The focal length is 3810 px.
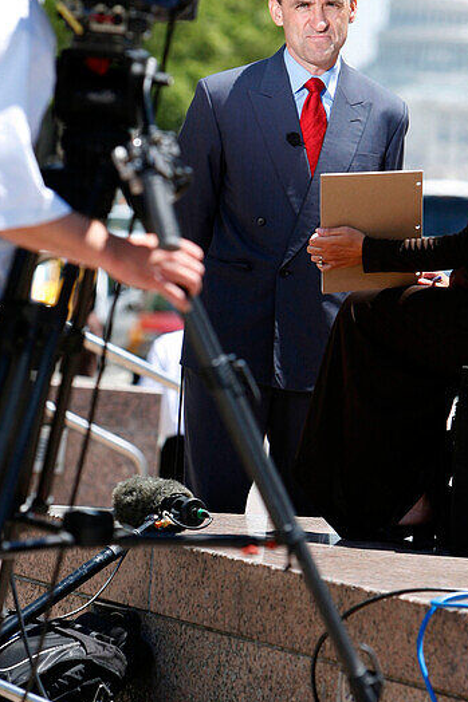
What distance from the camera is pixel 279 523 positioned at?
6.96m

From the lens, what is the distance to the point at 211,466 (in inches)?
511

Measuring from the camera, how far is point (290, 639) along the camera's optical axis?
407 inches

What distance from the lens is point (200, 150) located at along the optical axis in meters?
12.9

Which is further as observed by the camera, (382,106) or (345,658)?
(382,106)

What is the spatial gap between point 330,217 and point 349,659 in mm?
4986

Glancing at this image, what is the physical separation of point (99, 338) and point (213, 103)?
1158 cm

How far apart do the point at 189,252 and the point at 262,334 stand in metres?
6.04

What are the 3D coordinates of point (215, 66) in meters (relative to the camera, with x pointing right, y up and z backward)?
(-0.35, 5.30, -70.93)

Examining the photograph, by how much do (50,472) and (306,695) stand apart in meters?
3.08

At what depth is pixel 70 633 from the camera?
11.3m

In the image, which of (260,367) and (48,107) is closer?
(48,107)

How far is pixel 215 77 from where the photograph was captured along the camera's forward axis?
13423 mm

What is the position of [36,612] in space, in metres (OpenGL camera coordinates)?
(-0.55, -0.73, -10.57)

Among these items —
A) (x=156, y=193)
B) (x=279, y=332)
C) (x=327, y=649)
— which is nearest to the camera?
(x=156, y=193)

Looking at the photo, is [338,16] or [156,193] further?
[338,16]

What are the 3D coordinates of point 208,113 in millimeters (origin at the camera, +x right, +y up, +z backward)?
(-87, 809, -12968)

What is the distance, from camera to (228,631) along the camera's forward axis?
10.8 m

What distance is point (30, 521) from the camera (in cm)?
702

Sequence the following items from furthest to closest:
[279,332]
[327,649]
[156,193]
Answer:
[279,332]
[327,649]
[156,193]

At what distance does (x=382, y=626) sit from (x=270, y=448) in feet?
11.4

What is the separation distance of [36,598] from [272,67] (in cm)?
202

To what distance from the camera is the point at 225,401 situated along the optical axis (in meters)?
6.95
